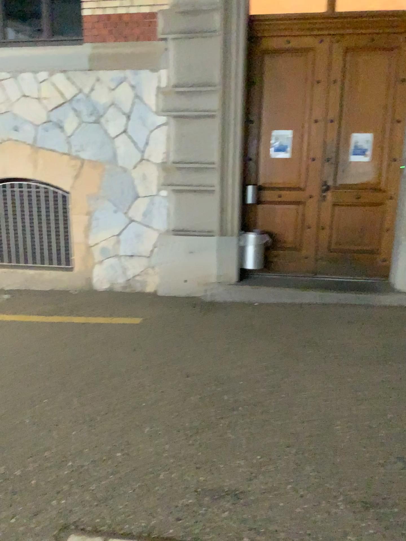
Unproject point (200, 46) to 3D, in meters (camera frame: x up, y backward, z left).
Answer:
(2.32, -4.77, 0.01)

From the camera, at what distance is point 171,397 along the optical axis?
9.97ft

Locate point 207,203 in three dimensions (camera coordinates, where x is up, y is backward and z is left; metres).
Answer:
(0.69, -4.99, -0.06)

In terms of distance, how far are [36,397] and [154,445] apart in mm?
1045

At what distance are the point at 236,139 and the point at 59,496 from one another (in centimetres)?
375

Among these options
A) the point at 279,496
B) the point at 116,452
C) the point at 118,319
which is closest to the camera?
the point at 279,496

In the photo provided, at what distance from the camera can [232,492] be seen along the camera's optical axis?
2.16 meters

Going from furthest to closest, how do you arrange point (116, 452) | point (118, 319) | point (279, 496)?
point (118, 319) > point (116, 452) > point (279, 496)

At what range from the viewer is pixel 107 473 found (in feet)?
7.57

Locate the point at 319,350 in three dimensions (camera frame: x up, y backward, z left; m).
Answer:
(-0.71, -3.69, -0.96)

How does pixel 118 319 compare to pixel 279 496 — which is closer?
pixel 279 496

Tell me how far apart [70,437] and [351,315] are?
297 cm

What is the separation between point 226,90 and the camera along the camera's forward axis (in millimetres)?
4660

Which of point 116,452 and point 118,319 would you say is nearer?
point 116,452

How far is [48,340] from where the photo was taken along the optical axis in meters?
4.07

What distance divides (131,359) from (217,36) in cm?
333

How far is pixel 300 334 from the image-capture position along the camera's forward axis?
4.05 metres

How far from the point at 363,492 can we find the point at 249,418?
0.80 metres

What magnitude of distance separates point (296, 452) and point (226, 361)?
3.92ft

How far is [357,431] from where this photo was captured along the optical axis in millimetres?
2609

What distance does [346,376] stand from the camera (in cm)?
325

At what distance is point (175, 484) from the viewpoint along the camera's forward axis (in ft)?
7.29
